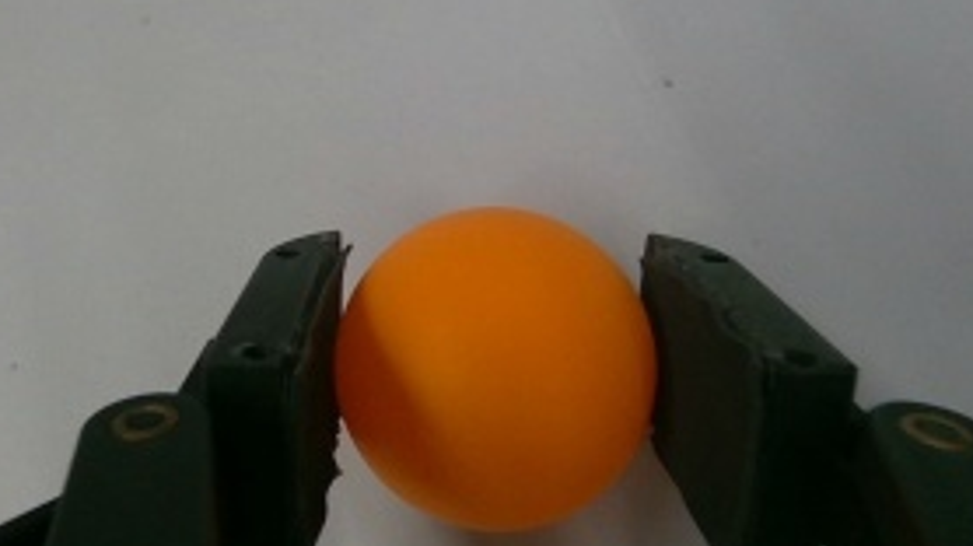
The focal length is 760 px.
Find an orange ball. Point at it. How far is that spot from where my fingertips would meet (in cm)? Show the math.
Where the fingertips would meet: at (475, 278), depth ≈ 11.2 cm
Orange ball: at (495, 376), depth ≈ 7.8 cm
Ahead = object depth - fingertip depth = 7.8 - 11.2 = -3.4 cm
Right of the fingertips ≈ -0.1 cm
Down from the fingertips ≈ 0.8 cm
Straight-line distance = sqrt(ahead^2 + right^2 + down^2) = sqrt((-3.4)^2 + (-0.1)^2 + 0.8^2) = 3.5 cm
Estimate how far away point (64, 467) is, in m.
0.127
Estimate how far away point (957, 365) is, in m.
0.103
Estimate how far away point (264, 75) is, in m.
0.148
